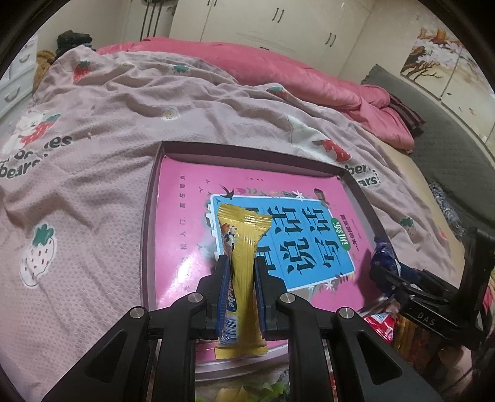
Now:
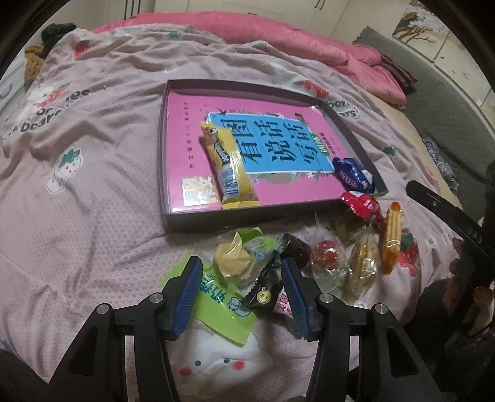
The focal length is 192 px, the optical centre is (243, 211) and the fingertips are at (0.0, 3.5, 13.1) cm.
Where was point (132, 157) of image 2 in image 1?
[111, 264]
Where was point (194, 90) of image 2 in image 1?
[194, 157]
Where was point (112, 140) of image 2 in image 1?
[89, 224]
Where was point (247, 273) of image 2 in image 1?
out of view
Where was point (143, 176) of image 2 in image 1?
[124, 297]
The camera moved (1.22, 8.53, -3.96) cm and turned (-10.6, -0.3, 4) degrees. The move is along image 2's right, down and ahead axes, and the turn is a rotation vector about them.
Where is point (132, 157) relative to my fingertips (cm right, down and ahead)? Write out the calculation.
In image 1: (111, 264)
Lens distortion: too large to triangulate
Estimated depth ~ 17.5 cm
Right of the camera ~ -11.9 cm
Down from the camera ~ -5.9 cm
From the fingertips = (right, down, depth) - fingertips = (-11.9, -5.9, 17.5) - (0.0, 3.5, 13.1) = (-11.9, -9.4, 4.4) cm
Would closing now pinch that exact spot? no
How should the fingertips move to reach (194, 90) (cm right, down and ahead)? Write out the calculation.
In image 1: (194, 157)
Lens distortion: too large to triangulate
Estimated depth ~ 24.5 cm
Right of the camera ~ -7.6 cm
Down from the camera ~ -18.7 cm
From the fingertips = (right, down, depth) - fingertips = (-7.6, -18.7, 24.5) - (0.0, 3.5, 13.1) = (-7.6, -22.2, 11.4) cm
Would closing now pinch that exact spot? no
